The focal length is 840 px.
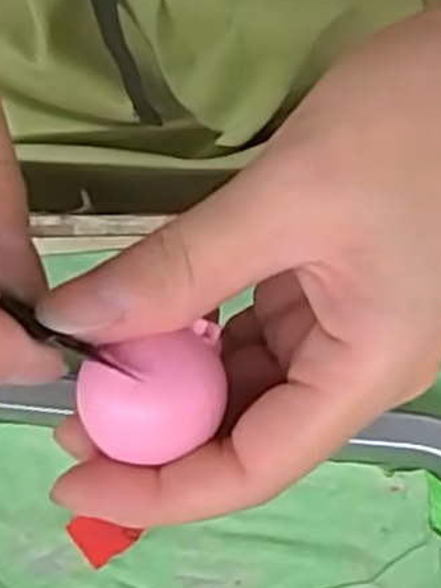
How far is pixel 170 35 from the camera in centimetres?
37.4

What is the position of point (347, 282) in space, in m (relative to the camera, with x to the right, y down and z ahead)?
(0.024, -0.002, 0.157)

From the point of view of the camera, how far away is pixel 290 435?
15.6cm

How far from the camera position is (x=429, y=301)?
157 millimetres

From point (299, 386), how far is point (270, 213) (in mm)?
33

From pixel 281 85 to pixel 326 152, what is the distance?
21.3 centimetres

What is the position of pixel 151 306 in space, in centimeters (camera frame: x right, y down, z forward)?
(-1.2, 0.2, 15.8)

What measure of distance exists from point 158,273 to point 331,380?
3.8 centimetres

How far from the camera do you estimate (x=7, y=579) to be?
0.892 ft

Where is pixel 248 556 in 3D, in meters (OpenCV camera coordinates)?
(0.009, 0.083, 0.262)

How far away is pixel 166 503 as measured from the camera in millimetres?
159

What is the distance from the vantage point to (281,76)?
0.35m

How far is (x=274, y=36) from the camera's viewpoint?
1.108 feet

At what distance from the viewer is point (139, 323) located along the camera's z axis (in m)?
0.16

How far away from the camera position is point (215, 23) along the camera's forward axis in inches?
13.80
